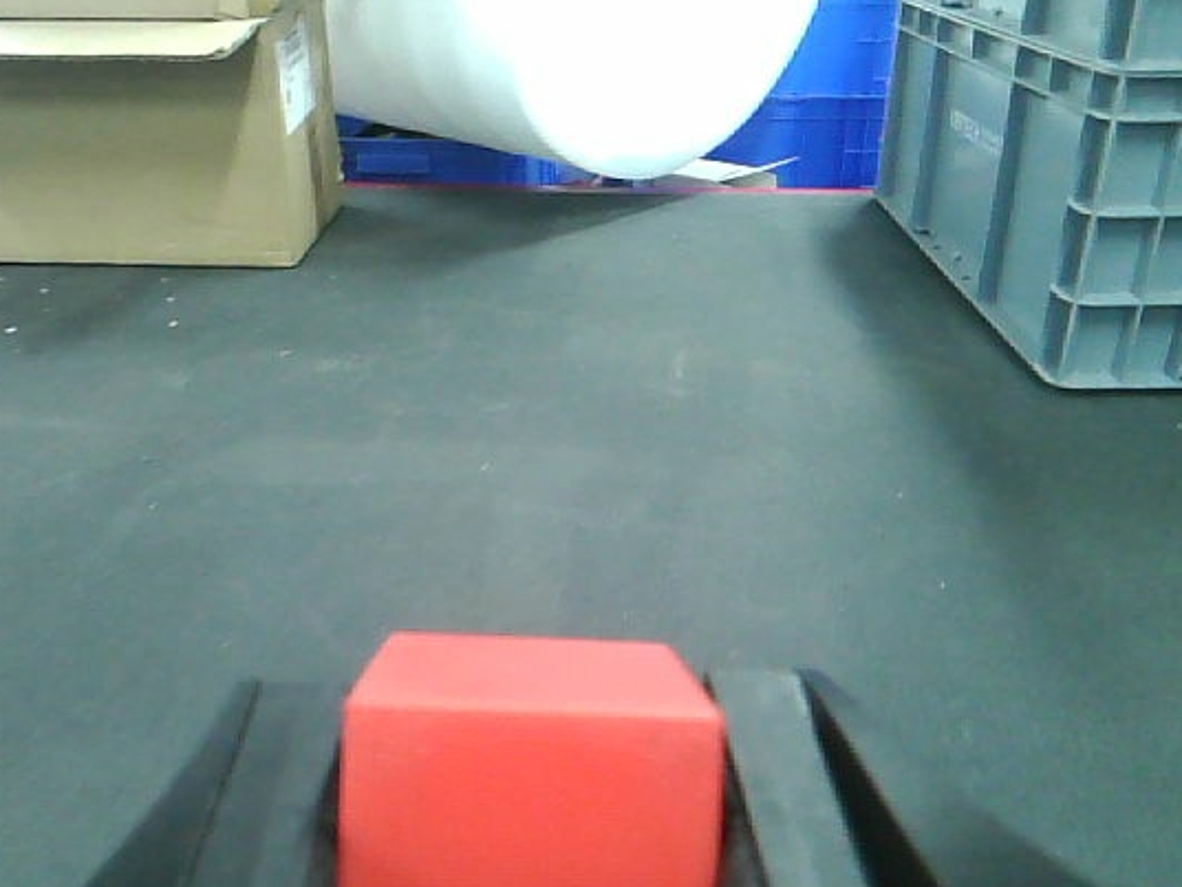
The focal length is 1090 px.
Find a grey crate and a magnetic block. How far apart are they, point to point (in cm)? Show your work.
Grey crate: pixel (1050, 177), depth: about 82.5 cm
Magnetic block: pixel (530, 813), depth: about 9.0 cm
Offset across the image: about 46.3 cm
Depth offset = 82.5 - 9.0 = 73.5 cm
Total distance = sqrt(offset across the image^2 + depth offset^2) = sqrt(46.3^2 + 73.5^2) = 86.9 cm
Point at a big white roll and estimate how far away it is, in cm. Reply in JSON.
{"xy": [618, 67], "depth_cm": 115.7}
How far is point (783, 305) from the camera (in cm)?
98.6
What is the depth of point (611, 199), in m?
1.312
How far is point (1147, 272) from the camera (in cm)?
76.2
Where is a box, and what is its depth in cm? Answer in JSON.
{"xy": [104, 140], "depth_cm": 108.9}
